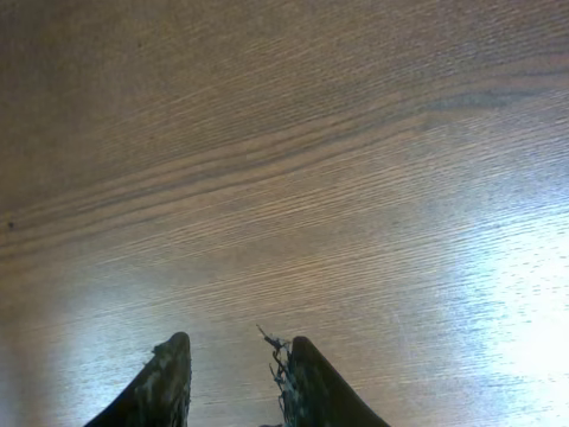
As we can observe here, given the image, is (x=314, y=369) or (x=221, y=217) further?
(x=221, y=217)

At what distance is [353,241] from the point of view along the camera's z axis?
0.886ft

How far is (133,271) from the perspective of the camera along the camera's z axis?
294 mm

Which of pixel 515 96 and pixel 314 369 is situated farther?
pixel 515 96

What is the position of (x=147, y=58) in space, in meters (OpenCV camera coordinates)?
(-0.091, -0.103, 0.246)

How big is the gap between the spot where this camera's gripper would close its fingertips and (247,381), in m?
0.244

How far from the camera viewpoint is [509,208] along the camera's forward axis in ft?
0.835

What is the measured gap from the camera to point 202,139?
0.258m

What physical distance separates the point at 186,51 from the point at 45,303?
0.798 feet

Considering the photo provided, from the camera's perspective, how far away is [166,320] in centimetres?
30.5

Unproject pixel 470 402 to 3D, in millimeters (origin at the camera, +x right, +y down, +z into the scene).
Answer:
(136, 140, 299)

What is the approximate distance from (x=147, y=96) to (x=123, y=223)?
97mm

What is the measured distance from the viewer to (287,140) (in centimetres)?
25.4

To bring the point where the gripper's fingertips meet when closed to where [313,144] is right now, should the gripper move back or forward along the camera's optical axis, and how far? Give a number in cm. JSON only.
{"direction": "forward", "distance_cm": 15.9}

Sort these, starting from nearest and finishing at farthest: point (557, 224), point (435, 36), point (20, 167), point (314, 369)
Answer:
point (314, 369)
point (435, 36)
point (557, 224)
point (20, 167)

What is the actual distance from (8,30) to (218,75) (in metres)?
0.155

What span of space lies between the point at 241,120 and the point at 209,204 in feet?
0.209

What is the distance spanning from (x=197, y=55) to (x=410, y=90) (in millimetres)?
134

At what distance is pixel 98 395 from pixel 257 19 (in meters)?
0.342

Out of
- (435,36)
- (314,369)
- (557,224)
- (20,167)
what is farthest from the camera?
(20,167)

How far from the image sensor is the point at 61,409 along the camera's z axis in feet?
1.142

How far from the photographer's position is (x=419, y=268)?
0.272 metres

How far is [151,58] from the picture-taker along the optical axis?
0.246 meters

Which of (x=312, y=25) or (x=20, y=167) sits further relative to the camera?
(x=20, y=167)

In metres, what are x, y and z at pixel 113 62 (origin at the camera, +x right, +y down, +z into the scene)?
(-0.116, -0.103, 0.248)

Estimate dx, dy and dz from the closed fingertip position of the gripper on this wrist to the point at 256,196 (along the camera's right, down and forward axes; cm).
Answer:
(-0.9, -4.7, 17.3)

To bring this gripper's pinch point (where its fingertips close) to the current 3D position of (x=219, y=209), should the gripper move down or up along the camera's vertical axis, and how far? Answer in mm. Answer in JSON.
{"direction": "up", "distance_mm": 38}
